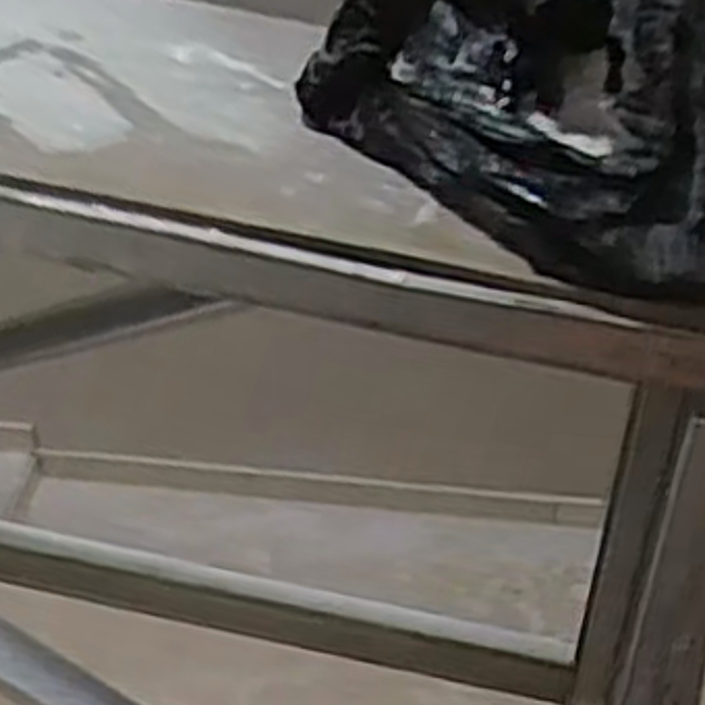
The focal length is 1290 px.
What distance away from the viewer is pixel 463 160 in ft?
2.235

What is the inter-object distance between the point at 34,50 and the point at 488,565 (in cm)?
141.3

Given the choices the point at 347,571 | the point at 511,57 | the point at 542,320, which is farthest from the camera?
the point at 347,571

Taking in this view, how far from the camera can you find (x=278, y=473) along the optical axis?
2.100 meters

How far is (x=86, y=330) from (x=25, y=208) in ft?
1.339

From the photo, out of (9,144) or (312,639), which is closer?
(9,144)

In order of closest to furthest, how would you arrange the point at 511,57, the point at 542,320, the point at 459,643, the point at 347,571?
1. the point at 542,320
2. the point at 511,57
3. the point at 459,643
4. the point at 347,571

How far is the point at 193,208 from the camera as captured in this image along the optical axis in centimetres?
67.0

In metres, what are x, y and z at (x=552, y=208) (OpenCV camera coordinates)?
(0.100, -0.071, 0.655)

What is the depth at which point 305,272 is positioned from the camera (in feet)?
2.180

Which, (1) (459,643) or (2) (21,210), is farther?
(1) (459,643)

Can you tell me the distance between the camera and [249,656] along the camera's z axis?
1.767 meters

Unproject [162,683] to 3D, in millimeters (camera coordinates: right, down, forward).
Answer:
(-260, 452, 1739)

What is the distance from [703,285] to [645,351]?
0.043 metres

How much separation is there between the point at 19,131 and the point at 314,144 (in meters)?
0.158

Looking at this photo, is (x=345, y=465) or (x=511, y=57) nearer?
(x=511, y=57)

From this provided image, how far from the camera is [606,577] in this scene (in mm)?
1095

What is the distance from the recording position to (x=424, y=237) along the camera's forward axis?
0.670m

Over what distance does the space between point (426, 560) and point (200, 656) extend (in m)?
0.440

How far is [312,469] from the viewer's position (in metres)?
2.092

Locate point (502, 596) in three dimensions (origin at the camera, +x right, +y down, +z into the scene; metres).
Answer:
(0.233, 0.377, 1.980)

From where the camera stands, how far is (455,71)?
718 millimetres

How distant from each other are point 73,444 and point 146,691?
19.55 inches
